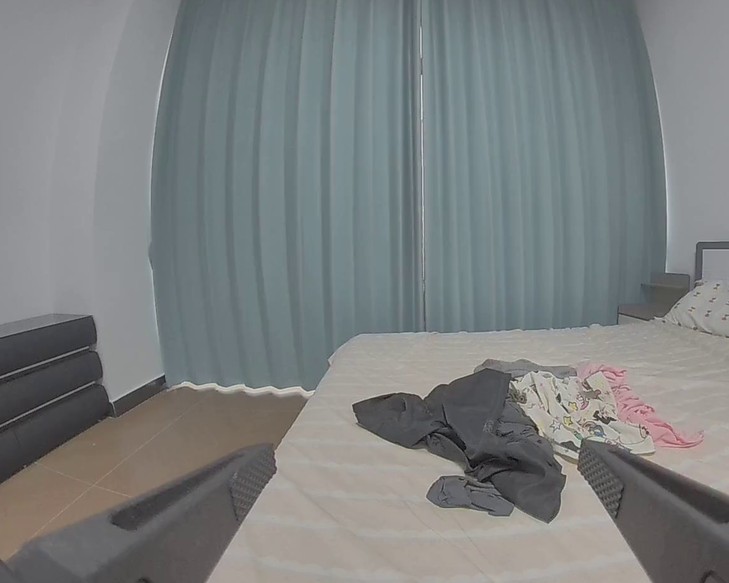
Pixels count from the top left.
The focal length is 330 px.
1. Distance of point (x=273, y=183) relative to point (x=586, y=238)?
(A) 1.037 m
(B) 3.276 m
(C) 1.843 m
C
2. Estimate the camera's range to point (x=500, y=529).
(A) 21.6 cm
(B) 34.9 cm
B
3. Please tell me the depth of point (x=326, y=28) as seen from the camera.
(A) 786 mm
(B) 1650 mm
B
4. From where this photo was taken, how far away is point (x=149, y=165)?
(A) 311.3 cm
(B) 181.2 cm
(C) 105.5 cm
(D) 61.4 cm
B
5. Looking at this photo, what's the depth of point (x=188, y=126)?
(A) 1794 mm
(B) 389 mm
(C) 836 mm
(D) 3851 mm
A
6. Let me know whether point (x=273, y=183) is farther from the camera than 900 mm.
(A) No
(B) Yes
B
